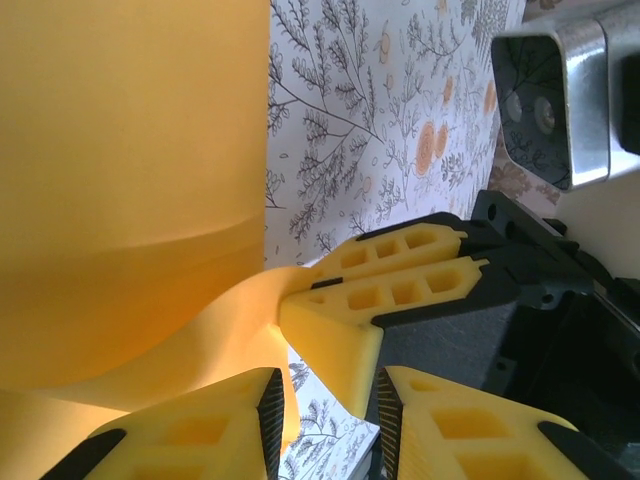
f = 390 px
Is the spot at pixel <307, 47> nearer the camera than the spot at pixel <246, 94> is? no
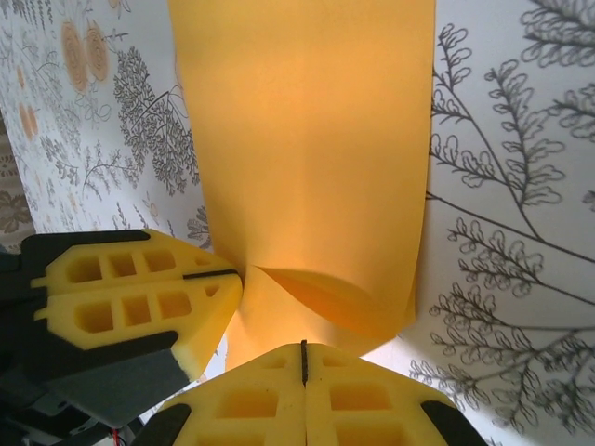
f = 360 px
Is the spot at pixel <204, 139> nearer the camera than the spot at pixel <29, 248> is? no
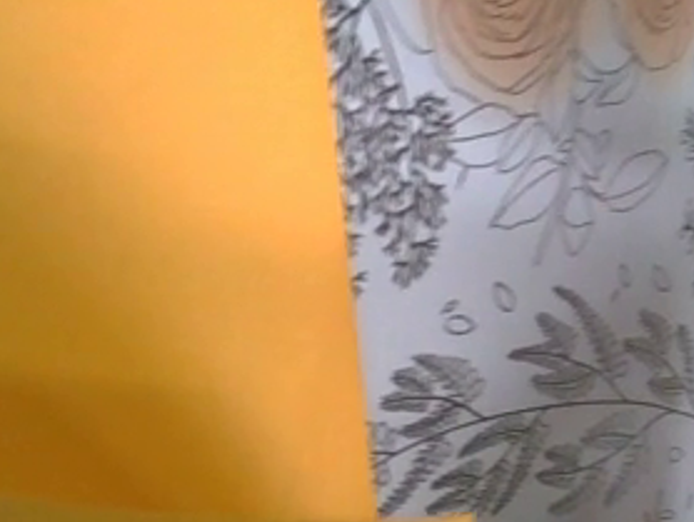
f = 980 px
Is the spot at pixel <510, 166> nearer the camera than the spot at pixel <86, 51> is? no
